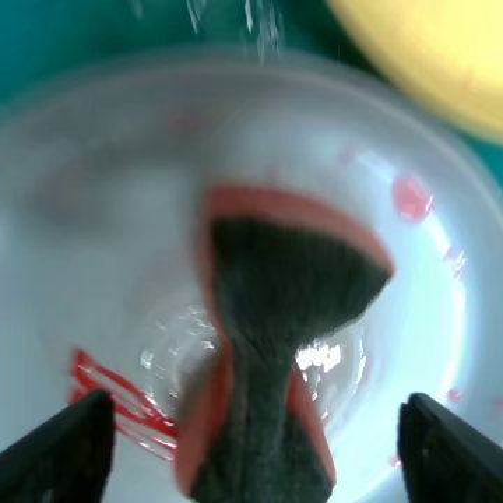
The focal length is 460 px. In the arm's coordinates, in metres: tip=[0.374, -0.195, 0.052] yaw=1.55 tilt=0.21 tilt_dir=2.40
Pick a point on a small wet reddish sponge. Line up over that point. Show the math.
Small wet reddish sponge: pixel (295, 264)
Where the gripper would land: (241, 348)
Offset right in the image ≈ 0.014 m
Offset up in the image ≈ 0.023 m
Image right, in the arm's axes = (cos(yaw), sin(yaw)) = (cos(1.55), sin(1.55)) = (0.021, 1.000)
Image up, in the arm's axes = (-sin(yaw), cos(yaw)) = (-1.000, 0.021)
Move = offset right · image right + offset up · image up = 0.014 · (0.021, 1.000) + 0.023 · (-1.000, 0.021) = (-0.023, 0.014) m
Target = tip + move = (0.374, -0.195) + (-0.023, 0.014) = (0.351, -0.181) m
Length of the move = √((-0.023)² + 0.014²) = 0.027 m
Lined up before the move (within 0.02 m)? 0.027 ≥ 0.02, so no
